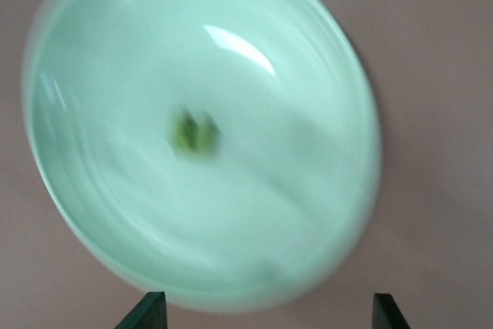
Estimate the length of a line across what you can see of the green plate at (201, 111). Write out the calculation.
Physical span: about 19.9 cm
Edges: (29, 136), (378, 136)
Span in the image = 378 - 29 = 349 px
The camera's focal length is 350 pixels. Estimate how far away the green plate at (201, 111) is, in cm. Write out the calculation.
Distance from the camera = focal length * physical span / span in the image = 350 * 19.9 / 349 = 20.0 cm
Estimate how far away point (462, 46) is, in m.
0.17
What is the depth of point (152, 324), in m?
0.14
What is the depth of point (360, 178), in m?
0.18
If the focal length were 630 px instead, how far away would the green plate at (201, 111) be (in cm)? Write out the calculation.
Distance from the camera = focal length * physical span / span in the image = 630 * 19.9 / 349 = 35.9 cm
